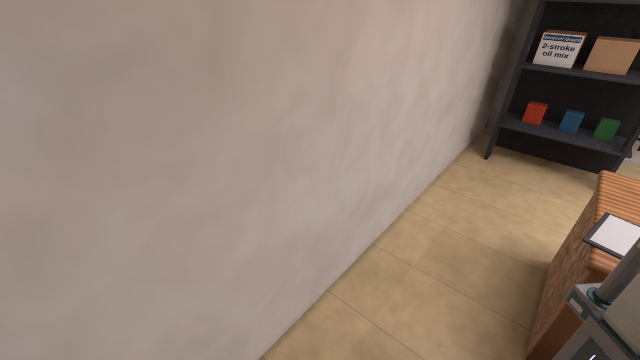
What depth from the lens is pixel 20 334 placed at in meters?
0.752

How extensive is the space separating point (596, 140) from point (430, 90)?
2.217 m

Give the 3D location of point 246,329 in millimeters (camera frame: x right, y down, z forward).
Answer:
(-373, 760, 1537)

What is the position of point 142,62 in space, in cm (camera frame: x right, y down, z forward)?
(-43.5, -28.8, 74.1)

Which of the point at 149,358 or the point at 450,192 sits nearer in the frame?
the point at 149,358

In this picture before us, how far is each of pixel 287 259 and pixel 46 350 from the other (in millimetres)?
965

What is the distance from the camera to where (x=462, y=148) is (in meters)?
3.920

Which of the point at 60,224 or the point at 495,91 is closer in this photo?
the point at 60,224

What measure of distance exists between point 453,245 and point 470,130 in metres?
1.988

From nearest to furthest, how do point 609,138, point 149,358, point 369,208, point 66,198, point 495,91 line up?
point 66,198, point 149,358, point 369,208, point 609,138, point 495,91

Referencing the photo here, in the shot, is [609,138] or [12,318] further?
[609,138]

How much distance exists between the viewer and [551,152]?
3696 mm

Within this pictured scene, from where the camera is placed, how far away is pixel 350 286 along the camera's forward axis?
2.177m

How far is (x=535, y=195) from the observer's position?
3.135 meters

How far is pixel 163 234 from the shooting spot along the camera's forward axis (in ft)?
3.158

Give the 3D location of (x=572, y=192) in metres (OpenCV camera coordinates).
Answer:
(2.660, 0.132, 3.187)

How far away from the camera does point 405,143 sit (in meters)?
2.298

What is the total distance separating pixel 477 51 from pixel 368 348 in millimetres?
2740

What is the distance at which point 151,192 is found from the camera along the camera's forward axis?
2.889 ft

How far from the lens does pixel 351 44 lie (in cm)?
134.9

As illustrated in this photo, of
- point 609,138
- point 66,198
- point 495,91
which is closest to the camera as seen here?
point 66,198

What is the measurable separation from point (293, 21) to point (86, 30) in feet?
2.041

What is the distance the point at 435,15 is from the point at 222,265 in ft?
6.215
